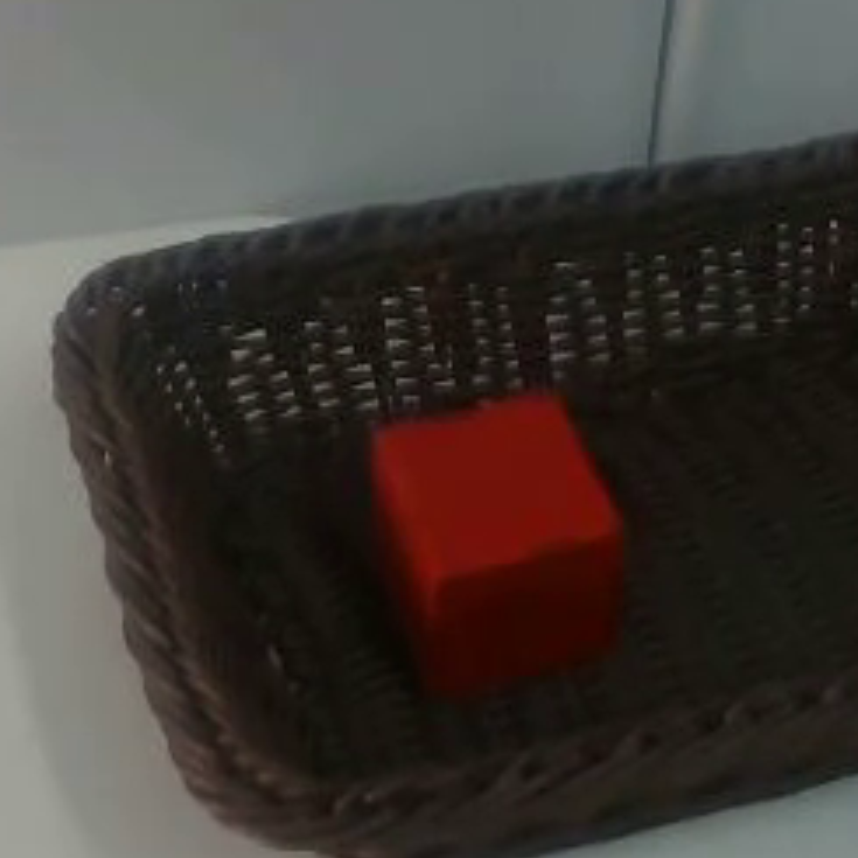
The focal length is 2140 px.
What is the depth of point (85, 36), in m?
0.612
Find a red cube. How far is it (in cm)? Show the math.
Pixel: (502, 534)
Endpoints: (470, 412), (535, 674)
Span in pixels = sqrt((535 - 470)^2 + (674 - 412)^2) = 270 px
Physical span ≈ 6.8 cm
Distance = focal length * physical span / span in pixels = 2140 * 6.8 / 270 = 53.9 cm
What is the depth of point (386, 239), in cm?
57.2
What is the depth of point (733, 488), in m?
0.602
